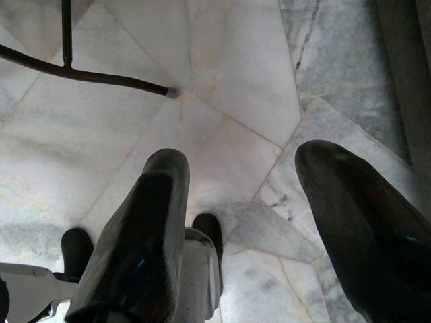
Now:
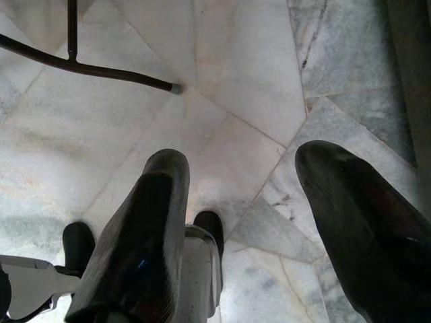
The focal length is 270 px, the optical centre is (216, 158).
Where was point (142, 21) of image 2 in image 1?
[136, 26]
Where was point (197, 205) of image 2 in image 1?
[195, 208]
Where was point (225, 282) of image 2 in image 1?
[225, 285]
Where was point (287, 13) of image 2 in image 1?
[279, 15]
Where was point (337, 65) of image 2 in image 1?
[330, 66]
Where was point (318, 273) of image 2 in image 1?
[317, 273]
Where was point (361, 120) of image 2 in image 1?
[356, 120]
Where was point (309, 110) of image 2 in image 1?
[304, 111]
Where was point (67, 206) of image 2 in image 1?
[65, 212]
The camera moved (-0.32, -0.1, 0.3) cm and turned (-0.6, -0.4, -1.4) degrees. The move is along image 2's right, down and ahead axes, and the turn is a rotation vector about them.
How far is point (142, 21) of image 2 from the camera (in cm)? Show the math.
In image 1: (136, 26)
Lens distortion: small
Corrected for the turn = (136, 26) rotated by (0.6, 0.4, 1.4) degrees = (141, 21)
Shift in x = 141 − 142 = -1 px, too small to triangulate
Estimated depth ≈ 70.9 cm
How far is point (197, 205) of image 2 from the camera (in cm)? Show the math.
In image 1: (195, 208)
Lens distortion: small
Corrected for the turn = (195, 208) rotated by (0.6, 0.4, 1.4) degrees = (196, 205)
Shift in x = 196 − 197 = -1 px, too small to triangulate
Estimated depth ≈ 65.1 cm
